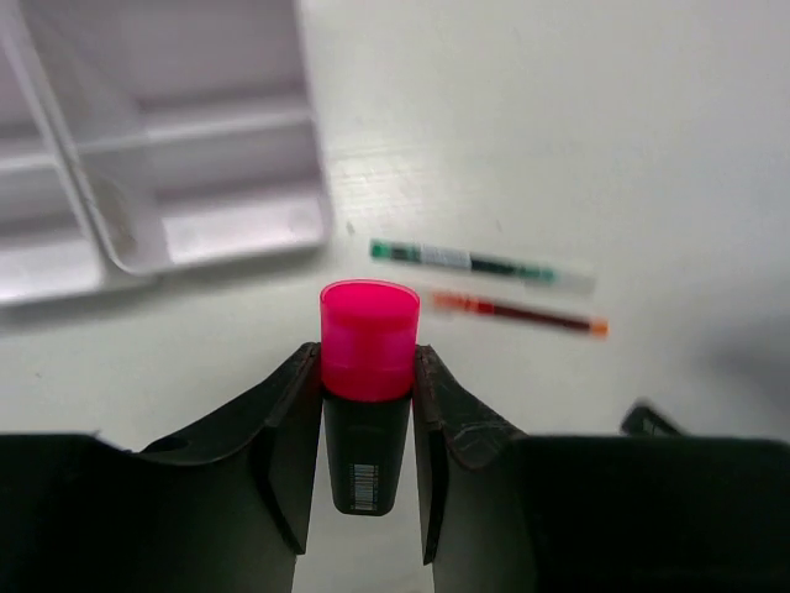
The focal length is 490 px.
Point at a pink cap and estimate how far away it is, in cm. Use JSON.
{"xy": [368, 315], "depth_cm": 11.9}
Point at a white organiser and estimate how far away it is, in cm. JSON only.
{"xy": [179, 111], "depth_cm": 26.7}
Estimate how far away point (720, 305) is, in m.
0.32
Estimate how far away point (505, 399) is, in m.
0.30
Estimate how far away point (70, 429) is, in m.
0.27
